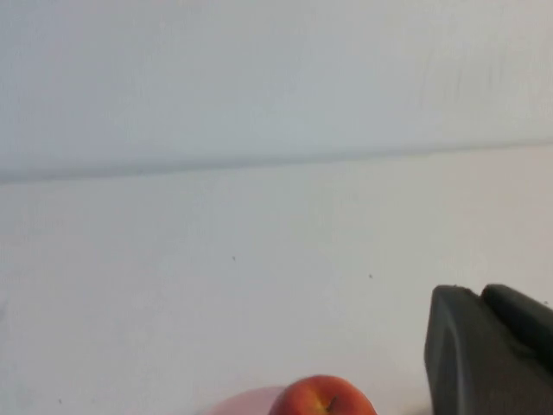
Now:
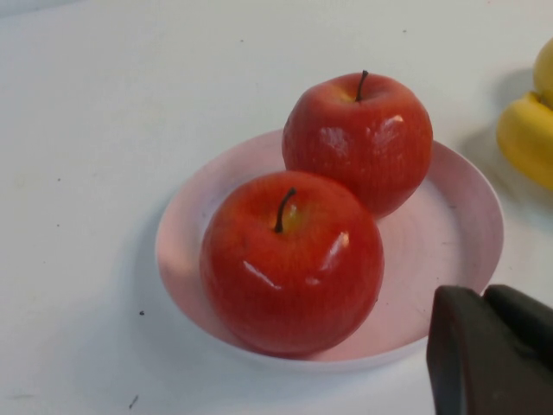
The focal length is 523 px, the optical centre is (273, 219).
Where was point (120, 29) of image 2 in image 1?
[125, 222]
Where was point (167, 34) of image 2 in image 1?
[166, 235]
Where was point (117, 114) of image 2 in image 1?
[114, 324]
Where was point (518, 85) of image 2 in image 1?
hidden
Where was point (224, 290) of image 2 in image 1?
out of view
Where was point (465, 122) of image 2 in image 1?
[407, 387]
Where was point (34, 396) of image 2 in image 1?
out of view
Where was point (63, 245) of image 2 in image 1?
out of view
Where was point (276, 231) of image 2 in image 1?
out of view
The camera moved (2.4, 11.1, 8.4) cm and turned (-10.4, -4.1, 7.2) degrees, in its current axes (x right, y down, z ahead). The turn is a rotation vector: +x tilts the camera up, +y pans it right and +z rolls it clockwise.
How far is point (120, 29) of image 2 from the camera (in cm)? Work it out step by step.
Match in image 1: (125, 222)
Lens distortion: small
Without the rotation = (125, 222) rotated by (10.4, 4.1, -7.2) degrees = (159, 143)
Parallax in y = 143 - 29 = 114 px
Pixels from centre = 143 - 219 = -76 px
Depth = (focal length * move down - pixels from centre * move ahead) / parallax = (523 * 11.1 - (-76) * 8.4) / 114 = (5805.3 - (-638.4)) / 114 = 6443.7 / 114 = 56.5 cm
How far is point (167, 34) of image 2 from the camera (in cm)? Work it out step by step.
Match in image 1: (166, 235)
Lens distortion: small
Without the rotation = (166, 235) rotated by (10.4, 4.1, -7.2) degrees = (201, 151)
Parallax in y = 151 - 34 = 117 px
Pixels from centre = 151 - 219 = -68 px
Depth = (focal length * move down - pixels from centre * move ahead) / parallax = (523 * 11.1 - (-68) * 8.4) / 117 = (5805.3 - (-571.2)) / 117 = 6376.5 / 117 = 54.5 cm
